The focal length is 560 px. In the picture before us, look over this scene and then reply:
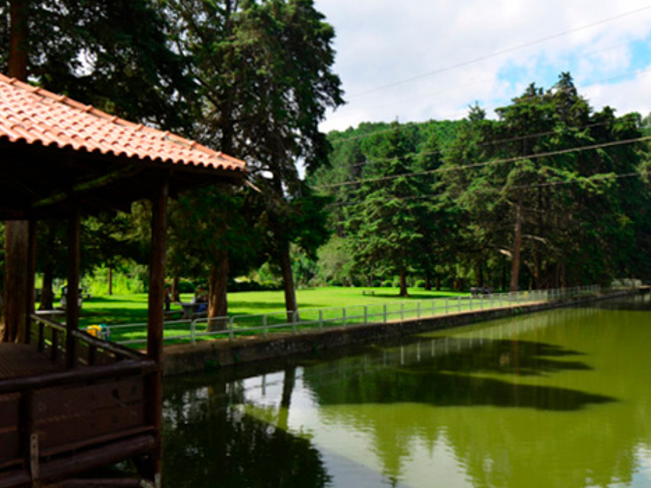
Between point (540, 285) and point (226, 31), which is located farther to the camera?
point (540, 285)

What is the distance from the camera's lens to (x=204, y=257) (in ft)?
71.9

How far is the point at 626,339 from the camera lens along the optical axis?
85.8 ft

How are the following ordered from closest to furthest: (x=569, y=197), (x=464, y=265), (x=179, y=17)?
(x=179, y=17)
(x=569, y=197)
(x=464, y=265)

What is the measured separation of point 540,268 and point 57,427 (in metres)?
53.6

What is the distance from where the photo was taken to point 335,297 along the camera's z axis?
47920 millimetres

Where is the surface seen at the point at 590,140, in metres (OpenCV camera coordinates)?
(23.88, -9.37, 51.90)

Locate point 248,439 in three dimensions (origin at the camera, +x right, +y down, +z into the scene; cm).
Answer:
(-145, 370, 1038)

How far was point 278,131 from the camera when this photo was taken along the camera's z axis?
23027 mm

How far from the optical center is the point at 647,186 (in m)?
76.7

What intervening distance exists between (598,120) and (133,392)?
193 feet

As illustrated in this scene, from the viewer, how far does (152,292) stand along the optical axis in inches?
269

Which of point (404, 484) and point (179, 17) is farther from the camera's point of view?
point (179, 17)

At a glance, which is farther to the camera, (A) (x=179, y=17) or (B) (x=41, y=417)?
(A) (x=179, y=17)

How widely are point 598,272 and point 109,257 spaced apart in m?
46.0

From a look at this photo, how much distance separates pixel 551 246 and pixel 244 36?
1366 inches

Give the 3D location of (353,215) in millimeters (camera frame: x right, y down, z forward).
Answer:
(2849, -2958, 58123)

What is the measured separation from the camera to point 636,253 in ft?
214

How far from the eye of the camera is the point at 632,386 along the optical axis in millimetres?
16053

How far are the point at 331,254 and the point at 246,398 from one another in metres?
50.6

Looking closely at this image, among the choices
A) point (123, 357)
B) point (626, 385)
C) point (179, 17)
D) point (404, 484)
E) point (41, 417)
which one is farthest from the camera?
point (179, 17)

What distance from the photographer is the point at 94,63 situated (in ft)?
50.9

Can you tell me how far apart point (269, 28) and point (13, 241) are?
12.8 metres
